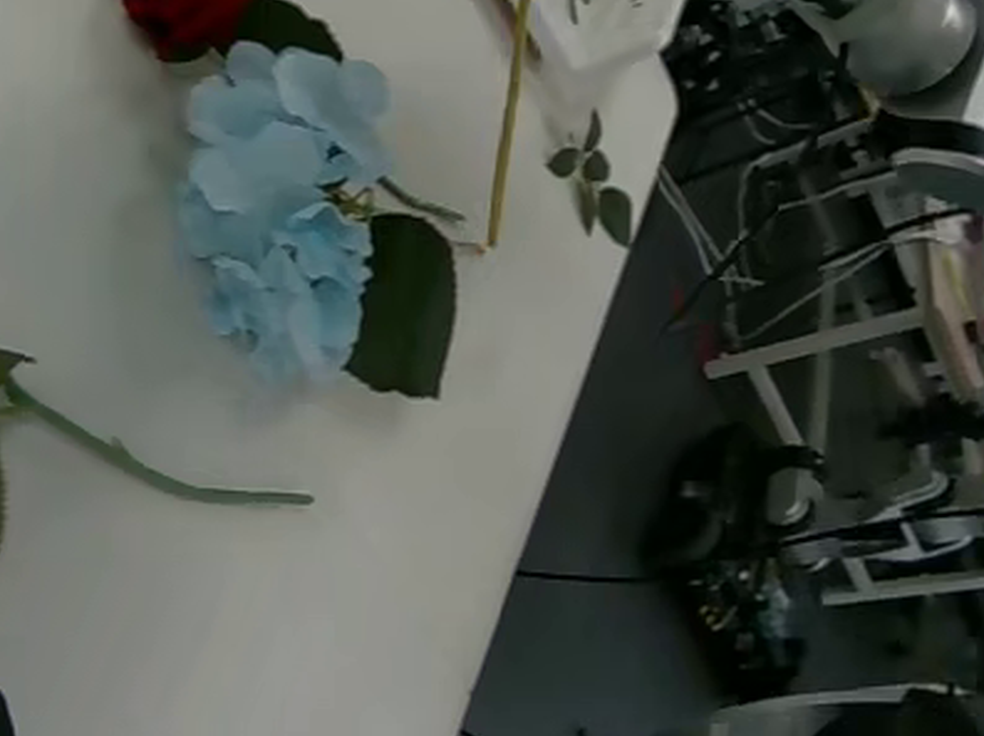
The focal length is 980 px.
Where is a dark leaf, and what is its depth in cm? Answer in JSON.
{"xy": [410, 308], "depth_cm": 50.9}
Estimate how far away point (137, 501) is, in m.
0.424
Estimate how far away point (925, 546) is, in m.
2.392
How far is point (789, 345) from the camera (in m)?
2.990
